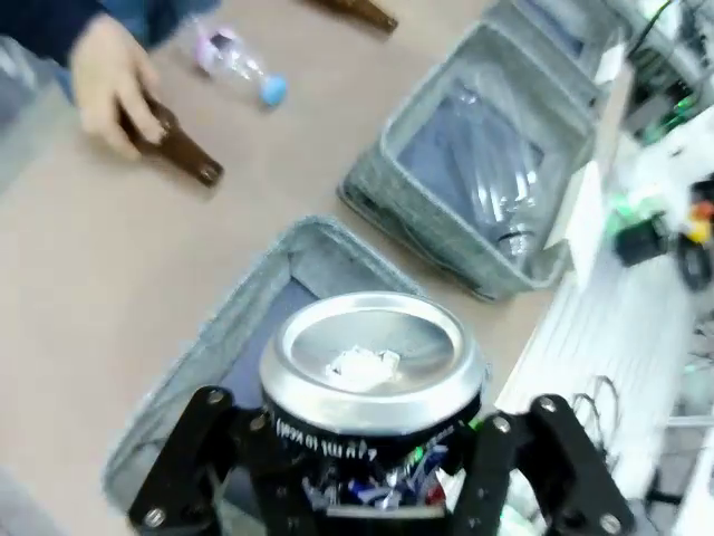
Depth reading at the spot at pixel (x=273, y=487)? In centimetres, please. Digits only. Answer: 8.4
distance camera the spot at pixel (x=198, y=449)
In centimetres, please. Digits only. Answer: 9.5
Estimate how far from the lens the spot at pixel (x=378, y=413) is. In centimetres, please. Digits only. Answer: 10.0
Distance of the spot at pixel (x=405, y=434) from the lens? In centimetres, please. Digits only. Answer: 10.0
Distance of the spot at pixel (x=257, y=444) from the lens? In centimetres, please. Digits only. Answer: 10.0
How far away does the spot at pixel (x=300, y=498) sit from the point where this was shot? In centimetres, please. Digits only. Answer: 8.3
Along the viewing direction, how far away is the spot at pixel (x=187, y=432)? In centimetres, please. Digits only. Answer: 10.1
